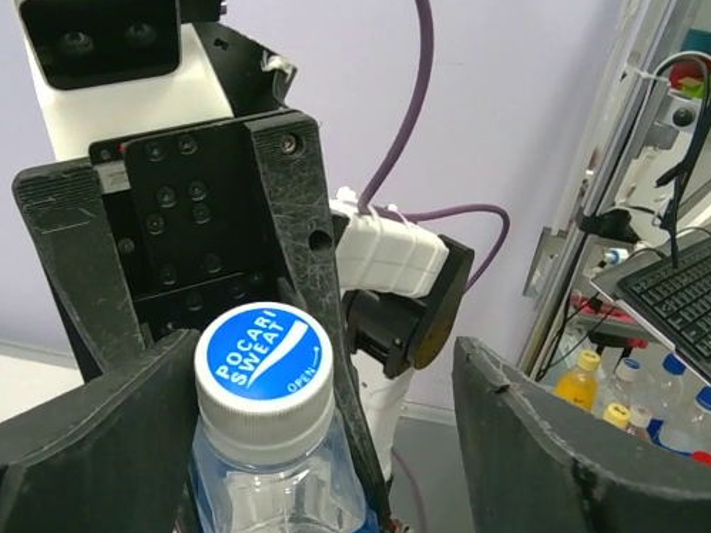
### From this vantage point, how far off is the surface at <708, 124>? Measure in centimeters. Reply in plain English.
Looking through the camera, the surface at <708, 124> is about 61.9 centimeters away.

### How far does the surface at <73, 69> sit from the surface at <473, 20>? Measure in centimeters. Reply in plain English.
In the real scene, the surface at <473, 20> and the surface at <73, 69> are separated by 72.1 centimeters, point to point.

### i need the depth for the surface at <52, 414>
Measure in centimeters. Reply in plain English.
Looking through the camera, the surface at <52, 414> is about 9.2 centimeters away.

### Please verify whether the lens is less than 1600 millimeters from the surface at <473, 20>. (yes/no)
Yes.

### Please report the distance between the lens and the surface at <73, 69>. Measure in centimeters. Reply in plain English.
The surface at <73, 69> appears at a camera distance of 18.5 centimeters.

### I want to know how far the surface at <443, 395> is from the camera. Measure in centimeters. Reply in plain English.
The range from the camera to the surface at <443, 395> is 104.7 centimeters.

